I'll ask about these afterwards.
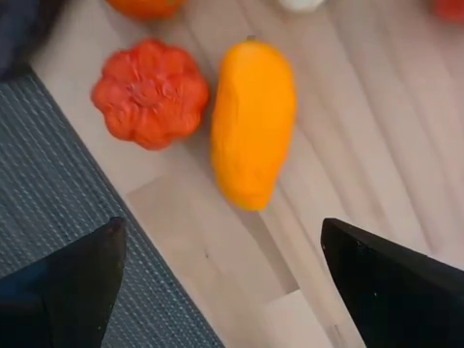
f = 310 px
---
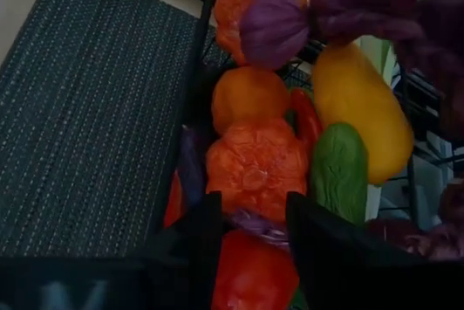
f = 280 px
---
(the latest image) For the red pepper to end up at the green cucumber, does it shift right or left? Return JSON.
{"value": "right"}

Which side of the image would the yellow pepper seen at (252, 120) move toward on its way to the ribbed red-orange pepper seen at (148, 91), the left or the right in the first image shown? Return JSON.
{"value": "left"}

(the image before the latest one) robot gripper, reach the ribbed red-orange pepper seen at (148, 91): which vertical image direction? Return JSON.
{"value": "up"}

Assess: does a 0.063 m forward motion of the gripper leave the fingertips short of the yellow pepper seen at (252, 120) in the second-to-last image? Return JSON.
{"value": true}

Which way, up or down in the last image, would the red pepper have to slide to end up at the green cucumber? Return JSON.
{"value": "up"}

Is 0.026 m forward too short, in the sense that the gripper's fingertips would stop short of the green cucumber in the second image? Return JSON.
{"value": true}

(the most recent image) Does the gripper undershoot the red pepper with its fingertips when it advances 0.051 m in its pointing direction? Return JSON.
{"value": false}

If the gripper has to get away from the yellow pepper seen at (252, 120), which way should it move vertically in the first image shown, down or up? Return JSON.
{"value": "down"}

